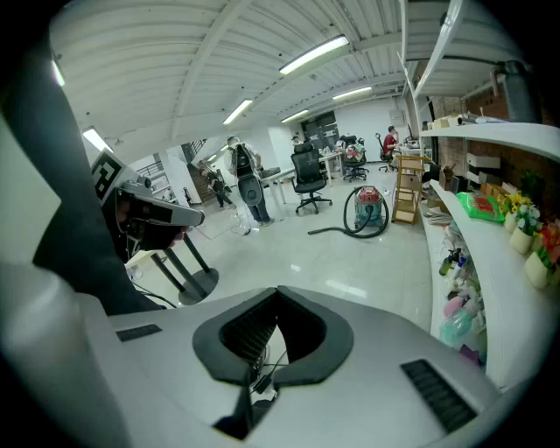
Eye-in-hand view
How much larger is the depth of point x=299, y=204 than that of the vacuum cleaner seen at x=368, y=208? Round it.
1.5 meters.
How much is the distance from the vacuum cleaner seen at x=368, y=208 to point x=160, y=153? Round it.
5.4 meters.
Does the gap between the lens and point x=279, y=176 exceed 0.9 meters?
Yes.
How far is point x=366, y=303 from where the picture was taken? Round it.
0.8 meters.
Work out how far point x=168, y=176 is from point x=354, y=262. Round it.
5.0 meters.
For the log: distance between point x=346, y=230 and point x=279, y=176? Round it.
1.4 meters.
